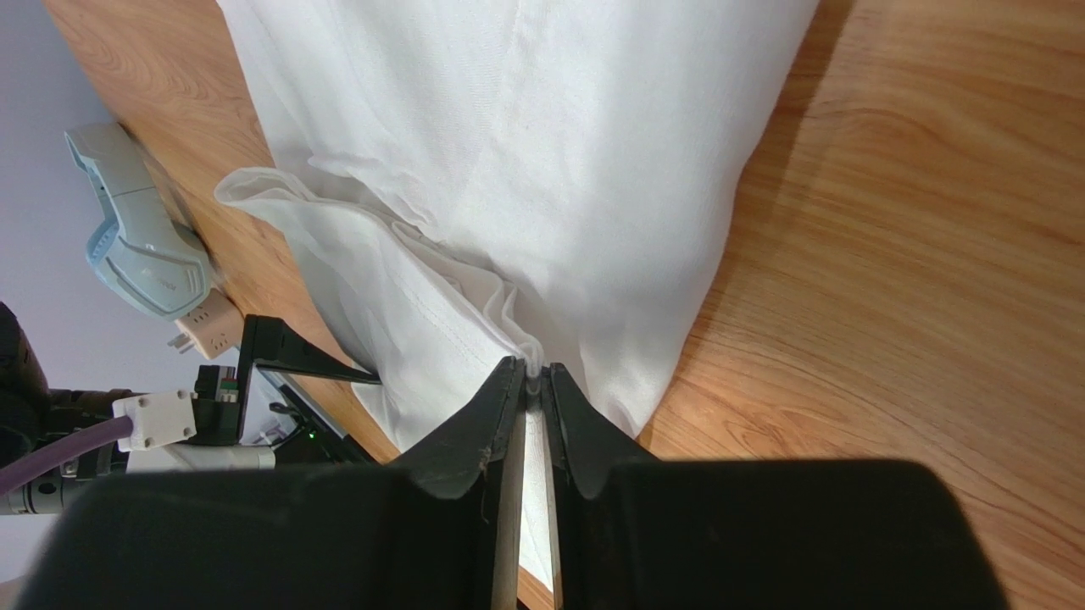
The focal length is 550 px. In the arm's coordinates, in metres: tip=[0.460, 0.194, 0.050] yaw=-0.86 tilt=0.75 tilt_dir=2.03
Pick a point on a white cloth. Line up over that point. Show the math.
White cloth: pixel (540, 125)
Spot straight below the gripper: (588, 320)
Error right in the image: about -0.019 m
Error up in the image: about 0.055 m
Image right, in the arm's axes = (cos(yaw), sin(yaw)) = (cos(-0.86), sin(-0.86)) = (0.652, -0.758)
Image up, in the arm's axes = (-sin(yaw), cos(yaw)) = (0.758, 0.652)
Move = error right * image right + error up * image up = -0.019 * (0.652, -0.758) + 0.055 * (0.758, 0.652) = (0.029, 0.050) m
New position = tip + move = (0.460, 0.194) + (0.029, 0.050) = (0.489, 0.244) m
Distance to move = sqrt(0.029^2 + 0.050^2) = 0.058 m
Lined up before moving (within 0.02 m)? 0.058 >= 0.02, so no
